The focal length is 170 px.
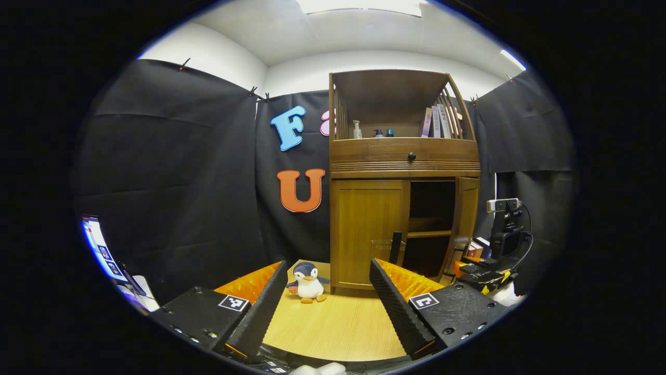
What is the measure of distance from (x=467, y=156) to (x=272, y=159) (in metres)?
1.04

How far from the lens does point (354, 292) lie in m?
0.63

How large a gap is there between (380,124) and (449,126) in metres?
0.39

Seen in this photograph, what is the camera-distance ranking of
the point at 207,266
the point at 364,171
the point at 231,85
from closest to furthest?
the point at 364,171, the point at 207,266, the point at 231,85

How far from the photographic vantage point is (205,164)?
2.205 ft

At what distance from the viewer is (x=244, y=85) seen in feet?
3.73

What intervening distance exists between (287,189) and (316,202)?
0.671ft

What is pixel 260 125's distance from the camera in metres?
1.01

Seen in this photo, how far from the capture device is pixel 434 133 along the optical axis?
2.002 ft

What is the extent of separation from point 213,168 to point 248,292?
0.87 m

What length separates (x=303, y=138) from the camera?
1.01m

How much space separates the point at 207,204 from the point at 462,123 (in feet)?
5.46

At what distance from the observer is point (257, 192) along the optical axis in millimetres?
1022

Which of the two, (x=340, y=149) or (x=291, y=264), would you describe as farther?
(x=291, y=264)

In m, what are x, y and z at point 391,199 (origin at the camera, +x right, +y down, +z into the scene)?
(0.196, 0.039, 0.518)

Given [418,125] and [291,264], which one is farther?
[291,264]

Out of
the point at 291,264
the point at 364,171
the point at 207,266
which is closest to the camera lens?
the point at 364,171

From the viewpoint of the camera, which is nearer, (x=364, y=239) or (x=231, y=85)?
(x=364, y=239)

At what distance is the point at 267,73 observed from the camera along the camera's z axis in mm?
1351

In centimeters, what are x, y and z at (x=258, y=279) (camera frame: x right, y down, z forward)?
(-5.5, 7.9, 10.1)

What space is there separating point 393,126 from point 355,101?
0.879 feet

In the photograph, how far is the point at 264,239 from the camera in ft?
3.37

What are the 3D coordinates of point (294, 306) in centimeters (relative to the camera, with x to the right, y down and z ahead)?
(-15.6, 56.7, 53.2)
